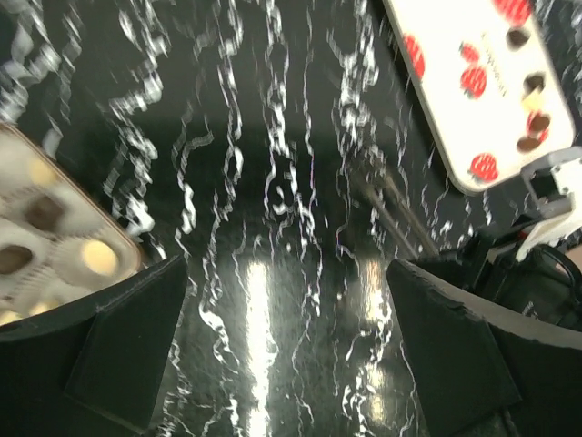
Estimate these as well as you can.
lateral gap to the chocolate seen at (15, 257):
left by 25.8 centimeters
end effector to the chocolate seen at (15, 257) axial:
10.3 centimeters
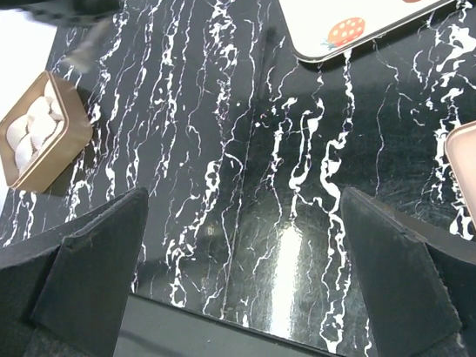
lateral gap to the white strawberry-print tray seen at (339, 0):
right by 12.9 centimeters
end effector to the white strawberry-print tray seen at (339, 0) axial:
37.3 centimeters
